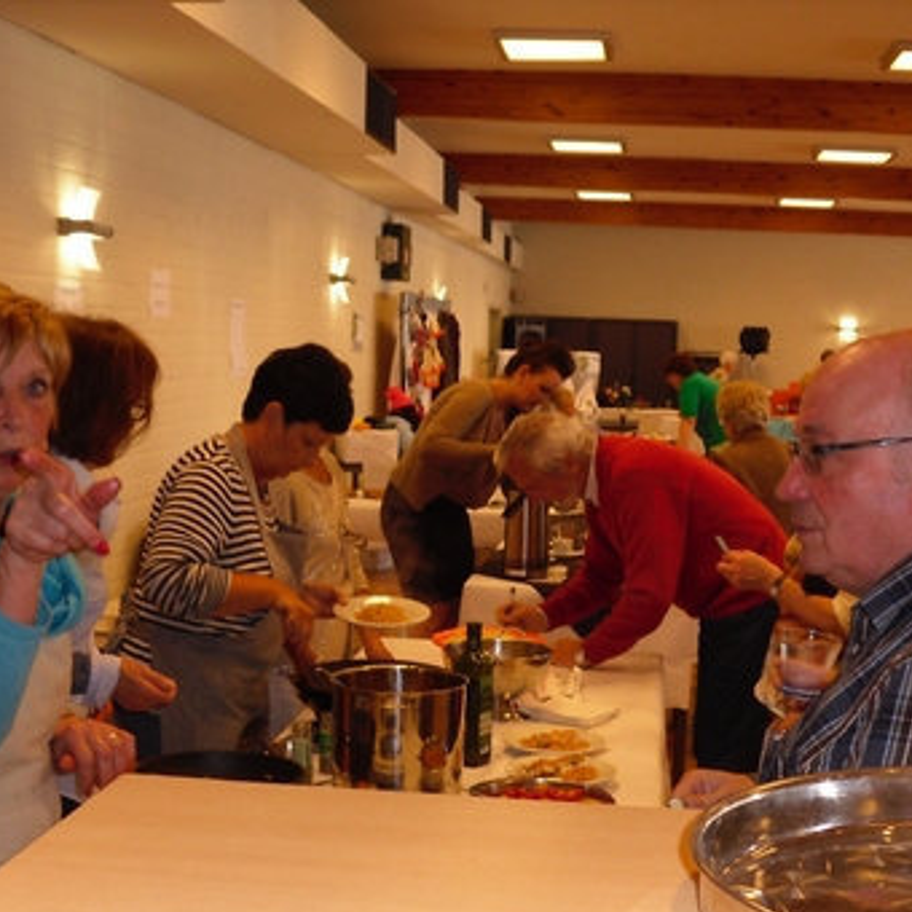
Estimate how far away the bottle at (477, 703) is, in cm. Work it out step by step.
Edge pixels: (472, 622), (477, 766)
Actual size ≈ 28.8 cm
Apparent size = √((477 − 472)² + (766 − 622)²) = 144 px
Focal length ≈ 1670 px
Depth = focal length × actual size / apparent size = 1670 × 28.8 / 144 = 334.0 cm
